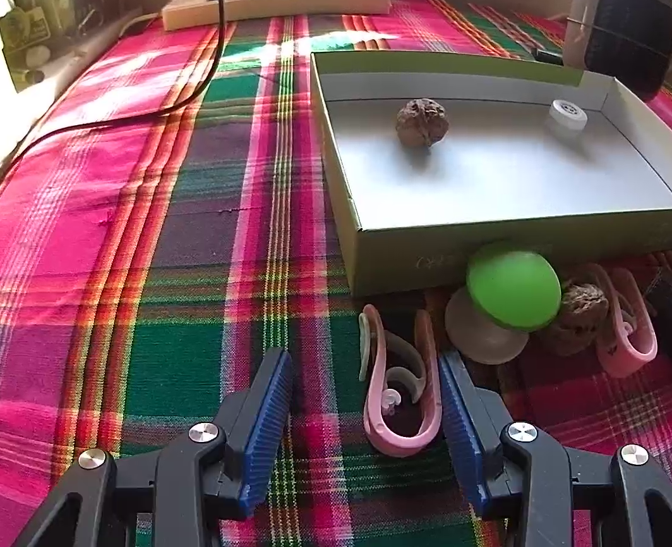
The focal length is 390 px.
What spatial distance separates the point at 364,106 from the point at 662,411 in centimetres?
22.8

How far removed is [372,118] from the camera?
0.215 m

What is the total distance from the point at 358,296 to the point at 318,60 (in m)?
0.146

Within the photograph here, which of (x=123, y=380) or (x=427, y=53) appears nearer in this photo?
(x=123, y=380)

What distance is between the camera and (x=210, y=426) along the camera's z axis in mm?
81

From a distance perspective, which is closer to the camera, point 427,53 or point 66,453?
point 66,453

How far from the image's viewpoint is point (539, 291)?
11.1 cm

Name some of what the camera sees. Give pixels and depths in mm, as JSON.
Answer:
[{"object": "walnut", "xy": [422, 122], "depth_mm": 183}, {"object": "pink clip", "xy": [401, 391], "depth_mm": 122}]

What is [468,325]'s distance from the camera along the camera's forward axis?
131 mm

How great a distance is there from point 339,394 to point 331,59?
182 millimetres

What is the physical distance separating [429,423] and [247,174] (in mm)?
143

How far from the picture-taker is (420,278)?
14.0 centimetres

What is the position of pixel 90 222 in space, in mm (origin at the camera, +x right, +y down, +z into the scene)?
(-124, -24, 168)

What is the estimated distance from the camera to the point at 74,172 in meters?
0.191

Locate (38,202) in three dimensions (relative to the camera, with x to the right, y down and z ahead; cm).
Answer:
(-17.7, -3.9, 17.8)

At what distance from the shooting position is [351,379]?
0.127 m

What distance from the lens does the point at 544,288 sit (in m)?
0.112

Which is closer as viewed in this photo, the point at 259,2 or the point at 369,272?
the point at 369,272
